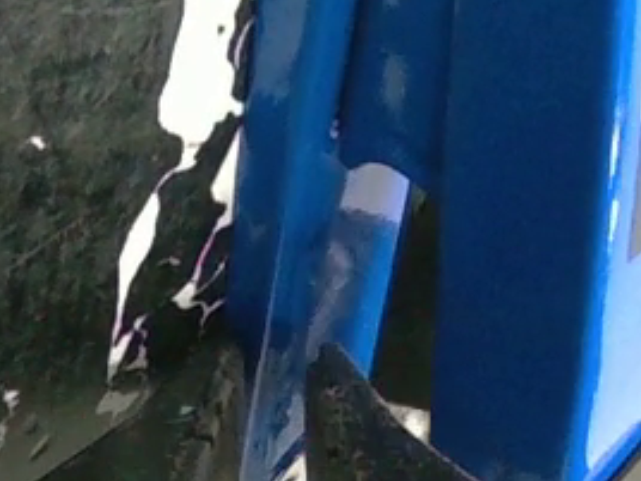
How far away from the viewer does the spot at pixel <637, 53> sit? About 90 millimeters.
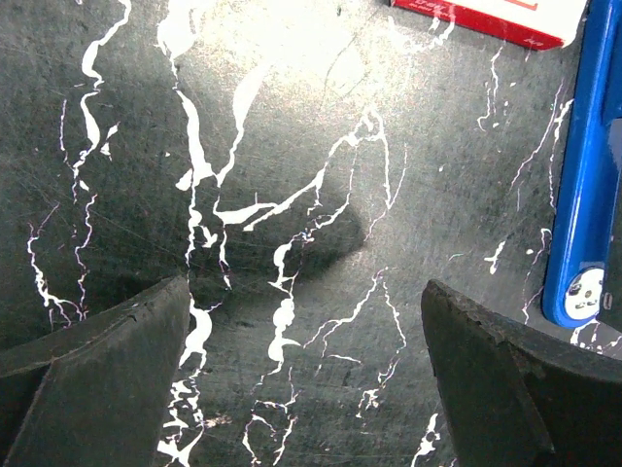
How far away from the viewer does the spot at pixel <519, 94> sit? About 171 millimeters.
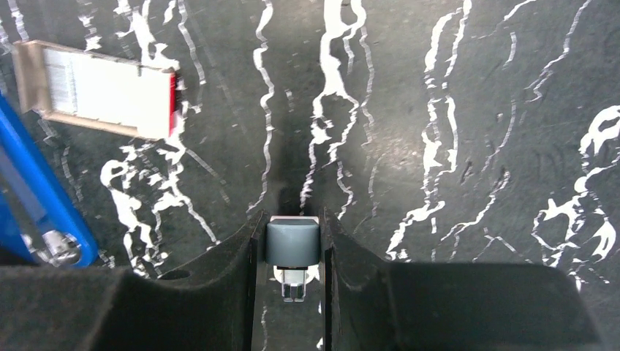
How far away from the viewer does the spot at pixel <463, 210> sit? About 196 millimeters.
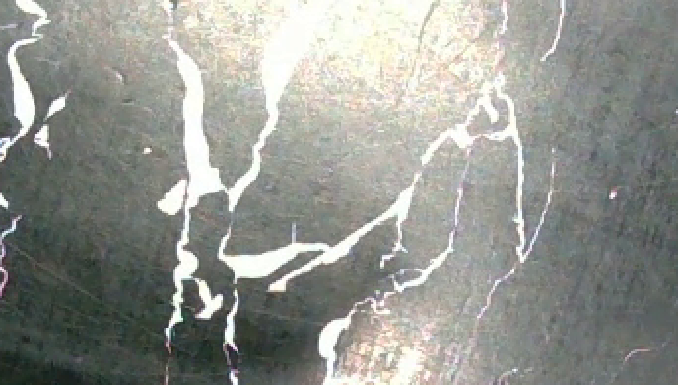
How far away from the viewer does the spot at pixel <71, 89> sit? About 161 millimeters.
